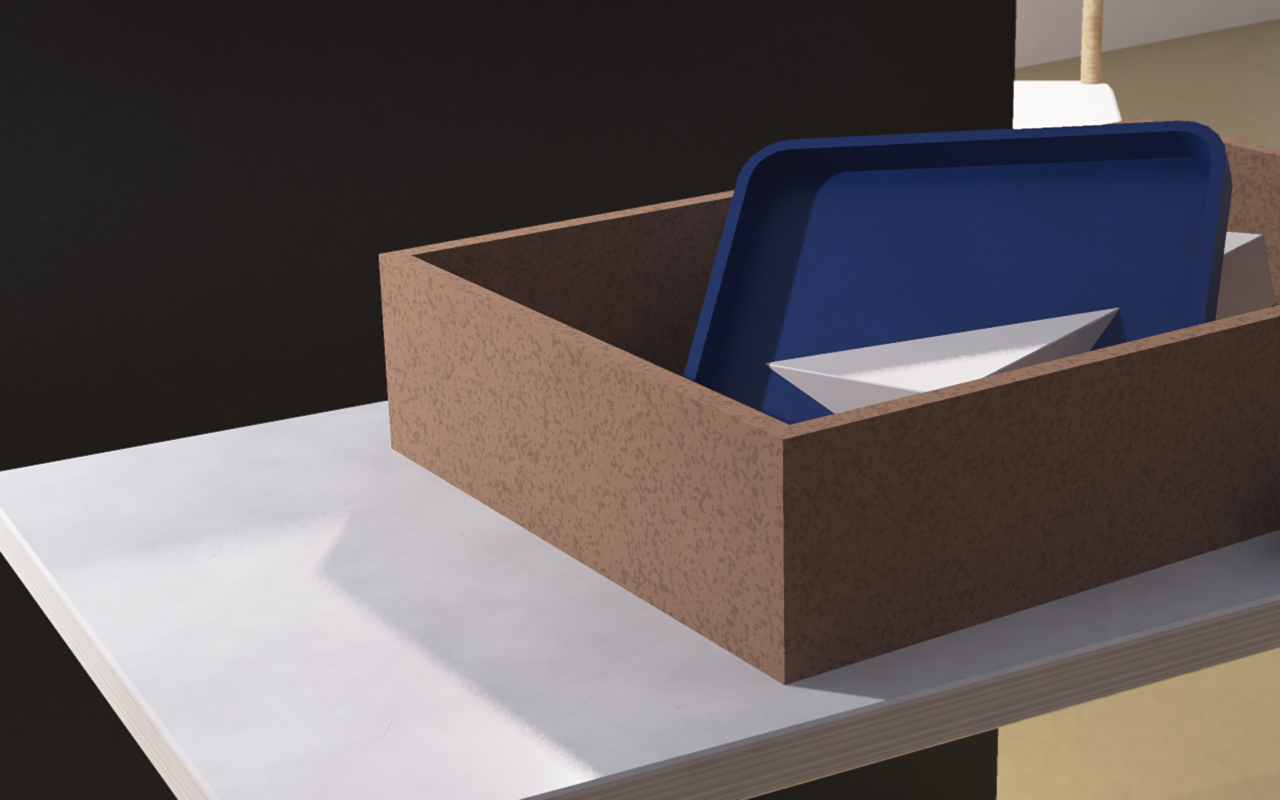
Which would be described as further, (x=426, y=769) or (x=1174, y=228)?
(x=1174, y=228)

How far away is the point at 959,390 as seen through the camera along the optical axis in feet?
3.573

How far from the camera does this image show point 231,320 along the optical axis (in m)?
1.686

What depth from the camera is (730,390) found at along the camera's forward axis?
4.449ft

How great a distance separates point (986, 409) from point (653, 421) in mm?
159

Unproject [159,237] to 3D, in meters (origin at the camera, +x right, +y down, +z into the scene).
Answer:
(-0.340, -0.115, 1.644)

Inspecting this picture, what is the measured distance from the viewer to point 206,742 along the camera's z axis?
1030mm

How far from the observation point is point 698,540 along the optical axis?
1.109 meters

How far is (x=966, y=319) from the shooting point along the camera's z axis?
132.7 cm

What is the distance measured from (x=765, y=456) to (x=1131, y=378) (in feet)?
0.693

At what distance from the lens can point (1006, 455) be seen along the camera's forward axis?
43.64 inches

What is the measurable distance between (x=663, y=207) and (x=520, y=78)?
1.118 ft

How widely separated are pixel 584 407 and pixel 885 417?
183mm

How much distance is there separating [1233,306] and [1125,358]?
0.240 metres

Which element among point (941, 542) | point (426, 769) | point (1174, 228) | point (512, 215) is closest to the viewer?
point (426, 769)

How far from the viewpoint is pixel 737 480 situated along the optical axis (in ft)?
3.509

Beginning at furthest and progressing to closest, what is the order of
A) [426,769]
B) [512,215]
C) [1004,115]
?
[1004,115], [512,215], [426,769]

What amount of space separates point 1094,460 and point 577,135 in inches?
28.67

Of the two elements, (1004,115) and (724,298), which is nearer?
(724,298)

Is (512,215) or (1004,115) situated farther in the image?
(1004,115)

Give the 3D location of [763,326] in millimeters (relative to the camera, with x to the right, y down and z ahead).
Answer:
(73, -43, 1376)

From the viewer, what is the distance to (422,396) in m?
1.340

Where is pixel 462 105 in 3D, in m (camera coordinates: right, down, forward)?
(-0.132, -0.218, 1.725)
